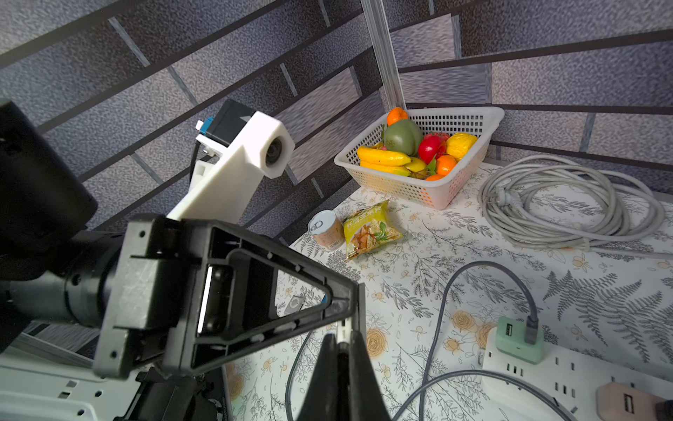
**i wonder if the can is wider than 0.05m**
yes

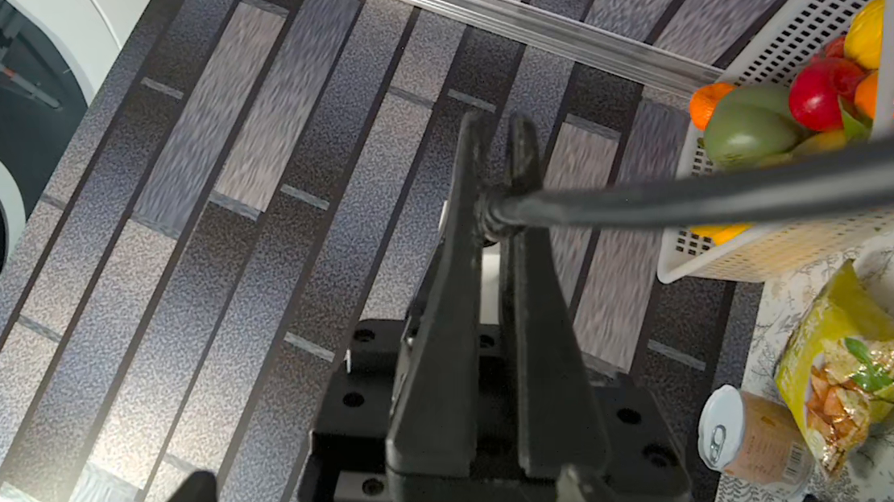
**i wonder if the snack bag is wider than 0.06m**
yes

